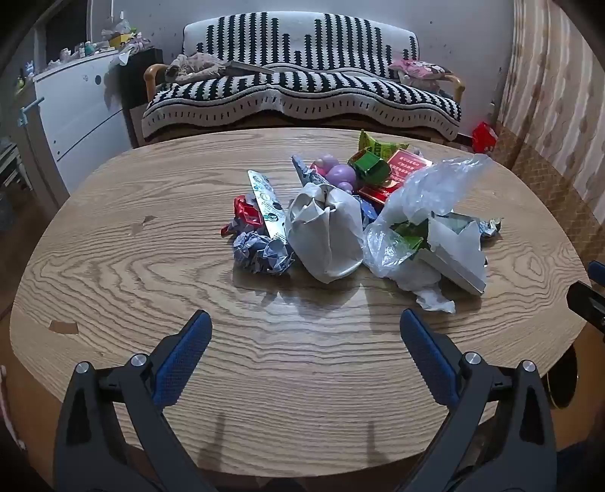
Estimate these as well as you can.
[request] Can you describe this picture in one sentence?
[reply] Two dark grippers with blue pads reach toward a pile of crumpled wrappers and other litter on a wooden table, with a patterned sofa behind it.
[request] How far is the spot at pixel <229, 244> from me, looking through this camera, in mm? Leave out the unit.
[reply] 235
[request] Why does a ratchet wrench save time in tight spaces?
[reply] It turns the fastener in one direction and swings back freely, so you don't have to lift it off and reposition it after each stroke.
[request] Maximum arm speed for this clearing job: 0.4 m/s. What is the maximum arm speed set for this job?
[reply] The maximum arm speed is 0.4 m/s.
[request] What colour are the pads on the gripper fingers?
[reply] Dark blue
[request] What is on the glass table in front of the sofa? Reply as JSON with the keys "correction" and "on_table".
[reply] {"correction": "The table has a wood-grain top, not glass.", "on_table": "a pile of crumpled wrappers, plastic and other litter"}
